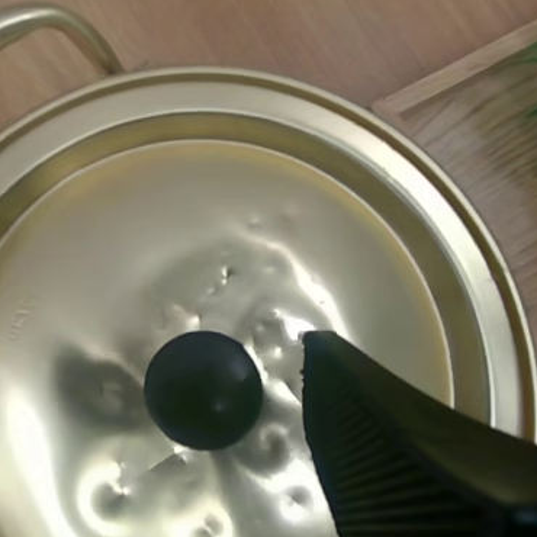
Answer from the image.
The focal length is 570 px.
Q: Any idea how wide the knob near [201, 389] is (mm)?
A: 25
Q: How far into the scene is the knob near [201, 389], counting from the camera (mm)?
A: 117
